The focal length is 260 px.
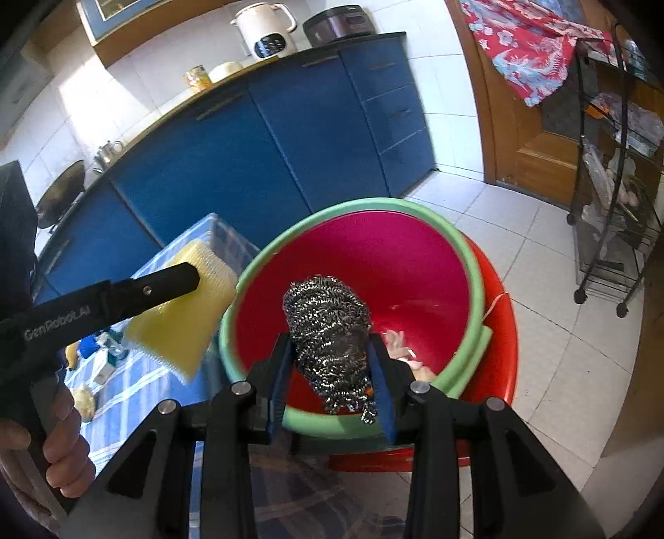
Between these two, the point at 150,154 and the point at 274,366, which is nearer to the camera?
the point at 274,366

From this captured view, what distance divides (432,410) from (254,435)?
5.3 cm

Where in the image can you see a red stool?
(501, 332)

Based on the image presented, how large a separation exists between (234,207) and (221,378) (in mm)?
640

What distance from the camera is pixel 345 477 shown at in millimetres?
488

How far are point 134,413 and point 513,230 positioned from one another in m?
1.156

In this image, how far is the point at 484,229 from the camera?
2.832 ft

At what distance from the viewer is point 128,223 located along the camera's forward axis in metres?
0.539

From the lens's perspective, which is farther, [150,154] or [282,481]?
[150,154]

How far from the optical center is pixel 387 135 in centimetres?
94.7

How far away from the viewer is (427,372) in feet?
1.080

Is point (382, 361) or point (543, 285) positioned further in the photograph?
point (543, 285)

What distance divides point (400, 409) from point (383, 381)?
0.015 meters

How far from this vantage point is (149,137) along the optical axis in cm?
47.7

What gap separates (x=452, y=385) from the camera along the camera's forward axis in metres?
0.151

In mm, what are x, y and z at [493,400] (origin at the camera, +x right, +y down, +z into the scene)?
(53, 41, 63)

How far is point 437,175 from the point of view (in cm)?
120.4

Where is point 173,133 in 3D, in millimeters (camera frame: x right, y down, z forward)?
(-425, -381, 514)
